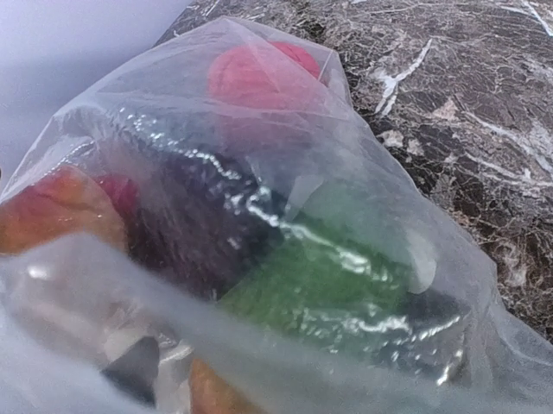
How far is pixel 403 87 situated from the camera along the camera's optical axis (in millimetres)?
152

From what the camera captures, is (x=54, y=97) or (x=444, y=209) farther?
(x=54, y=97)

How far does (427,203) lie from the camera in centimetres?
12.2

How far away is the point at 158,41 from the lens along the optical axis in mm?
455

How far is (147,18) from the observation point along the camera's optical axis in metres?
0.450

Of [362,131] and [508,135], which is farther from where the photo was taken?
[362,131]

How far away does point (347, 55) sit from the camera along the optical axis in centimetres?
18.5

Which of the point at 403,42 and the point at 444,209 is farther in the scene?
the point at 403,42

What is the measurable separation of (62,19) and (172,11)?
21.2cm

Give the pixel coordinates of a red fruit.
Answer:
(260,74)

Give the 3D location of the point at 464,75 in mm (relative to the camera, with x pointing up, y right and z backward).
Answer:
(75, 111, -131)

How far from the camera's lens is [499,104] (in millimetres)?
115

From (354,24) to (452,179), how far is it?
0.149 meters

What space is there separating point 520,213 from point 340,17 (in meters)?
0.198

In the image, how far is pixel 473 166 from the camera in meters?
0.116

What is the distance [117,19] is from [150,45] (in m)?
0.085

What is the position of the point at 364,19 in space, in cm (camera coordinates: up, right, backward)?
(14.6, 7.4, -18.9)

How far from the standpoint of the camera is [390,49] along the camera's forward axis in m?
0.166
